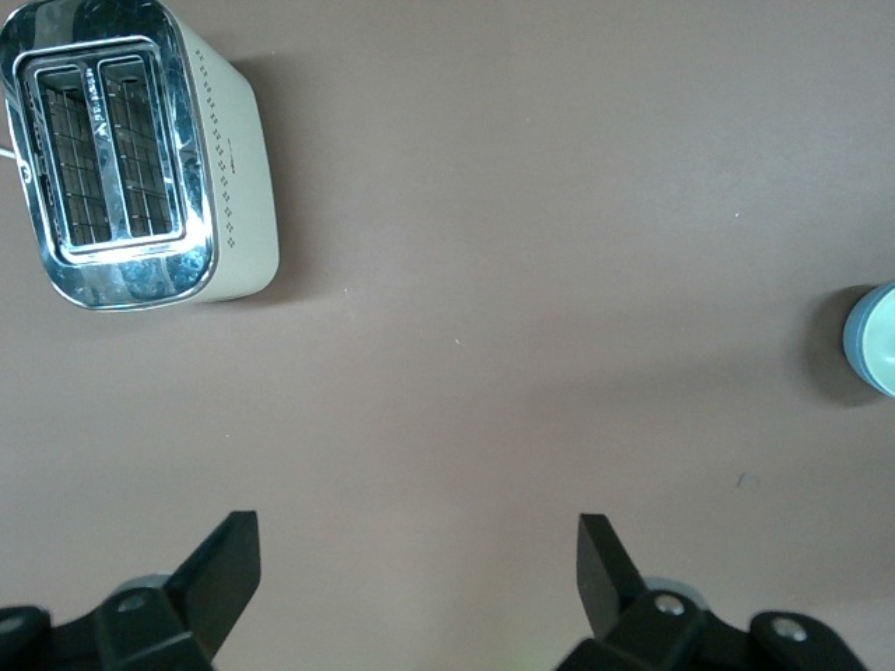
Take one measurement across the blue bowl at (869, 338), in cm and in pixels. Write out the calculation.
Real size: about 9.6 cm
Edges: (869, 294), (869, 383)
Size in the image = 383 - 294 = 89 px
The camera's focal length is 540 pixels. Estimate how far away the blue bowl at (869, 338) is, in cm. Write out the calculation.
Distance = focal length * real size / size in the image = 540 * 9.6 / 89 = 58.2 cm
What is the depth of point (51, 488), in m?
0.665
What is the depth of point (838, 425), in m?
0.630
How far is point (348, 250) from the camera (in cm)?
62.0
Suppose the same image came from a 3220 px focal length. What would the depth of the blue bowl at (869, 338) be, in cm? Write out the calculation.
Distance = focal length * real size / size in the image = 3220 * 9.6 / 89 = 347.3 cm
